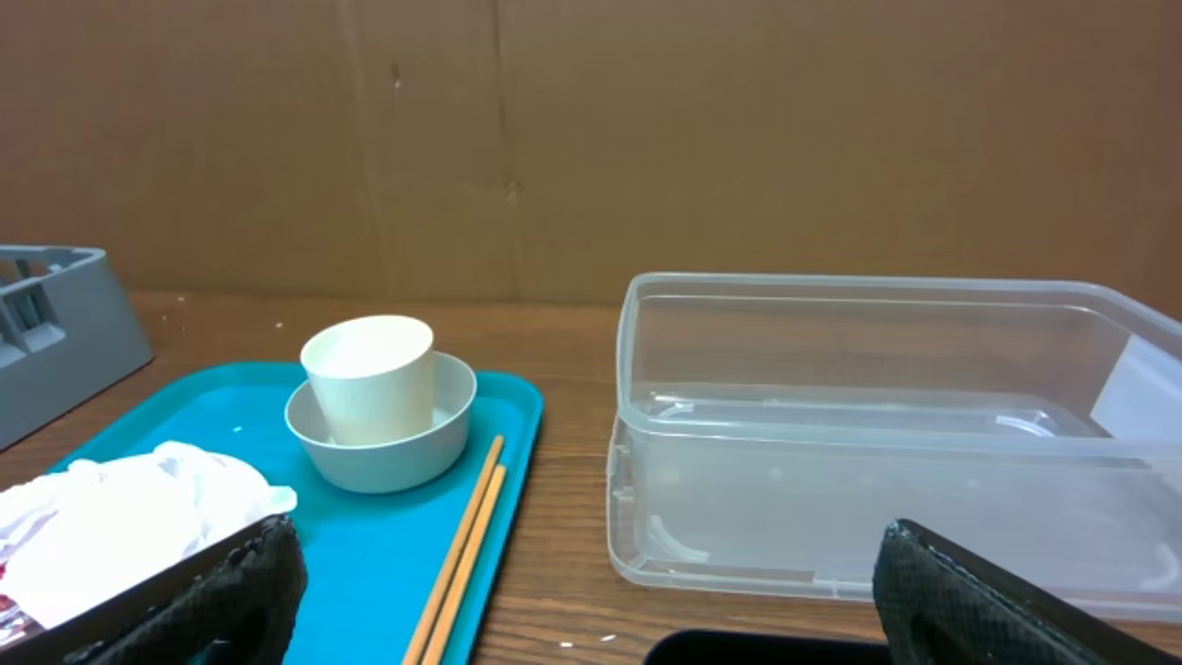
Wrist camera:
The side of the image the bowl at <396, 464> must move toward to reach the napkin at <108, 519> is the left.
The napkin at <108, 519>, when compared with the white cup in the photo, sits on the left.
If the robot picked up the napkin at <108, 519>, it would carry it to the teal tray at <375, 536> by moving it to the right in the frame.
